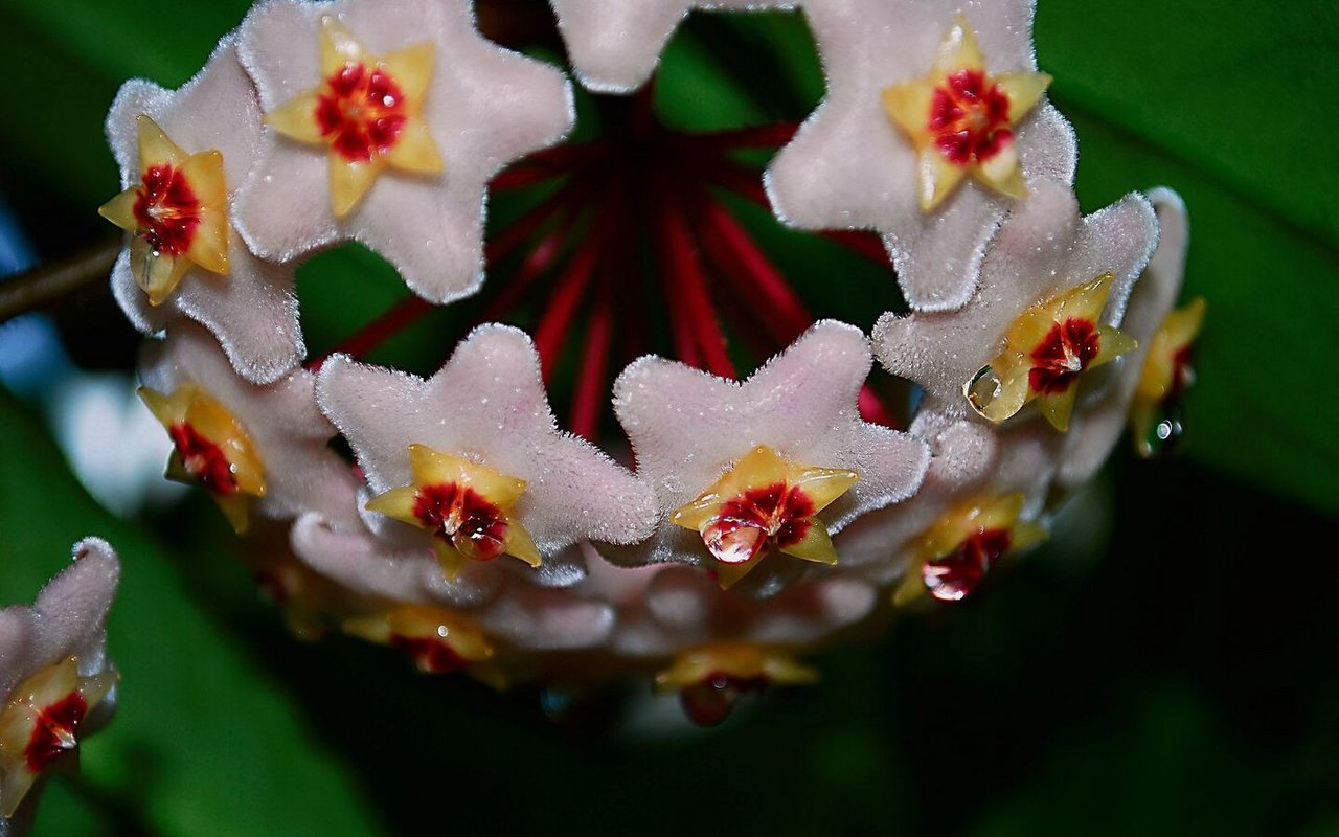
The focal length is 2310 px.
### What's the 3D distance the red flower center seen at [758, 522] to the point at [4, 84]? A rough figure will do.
6cm or so.

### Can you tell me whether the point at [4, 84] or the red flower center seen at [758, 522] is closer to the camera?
the red flower center seen at [758, 522]

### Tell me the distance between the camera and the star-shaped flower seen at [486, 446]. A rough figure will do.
Maybe 10cm.

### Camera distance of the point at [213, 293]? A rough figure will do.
Roughly 10cm.

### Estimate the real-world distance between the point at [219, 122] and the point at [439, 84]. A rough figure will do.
They're about 1cm apart.

